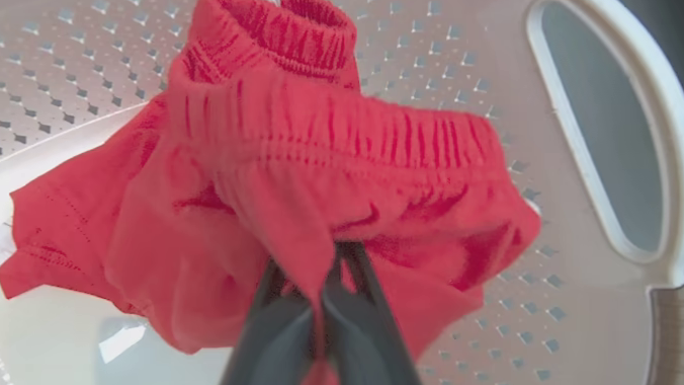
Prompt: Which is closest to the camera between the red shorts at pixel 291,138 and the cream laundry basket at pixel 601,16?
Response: the red shorts

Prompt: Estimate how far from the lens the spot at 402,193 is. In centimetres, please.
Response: 9.6 centimetres

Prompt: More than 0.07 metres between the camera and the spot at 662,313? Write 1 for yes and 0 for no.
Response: 1

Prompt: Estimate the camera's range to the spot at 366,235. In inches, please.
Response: 3.7 inches

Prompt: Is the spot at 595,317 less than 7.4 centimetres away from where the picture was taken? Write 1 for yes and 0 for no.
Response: 0

